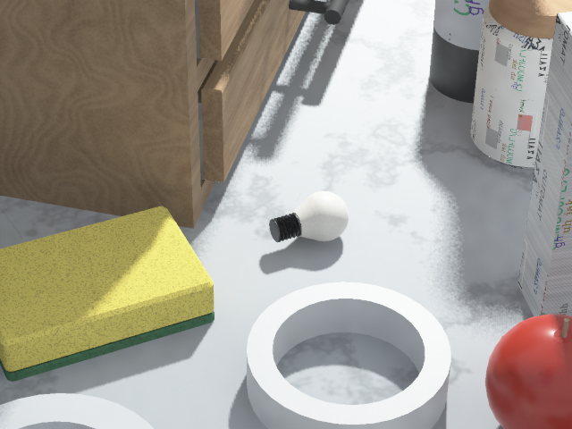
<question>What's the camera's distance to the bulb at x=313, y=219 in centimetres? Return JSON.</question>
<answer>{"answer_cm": 81.3}</answer>
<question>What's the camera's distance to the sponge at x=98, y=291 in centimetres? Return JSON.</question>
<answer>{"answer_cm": 75.4}</answer>
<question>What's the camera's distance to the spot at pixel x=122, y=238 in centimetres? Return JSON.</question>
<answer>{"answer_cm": 78.8}</answer>
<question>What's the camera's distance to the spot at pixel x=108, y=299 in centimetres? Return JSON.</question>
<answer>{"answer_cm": 75.0}</answer>
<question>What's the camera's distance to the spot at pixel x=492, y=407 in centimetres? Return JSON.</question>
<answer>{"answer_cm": 69.8}</answer>
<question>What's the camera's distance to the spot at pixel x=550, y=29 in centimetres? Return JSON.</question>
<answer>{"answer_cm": 82.2}</answer>
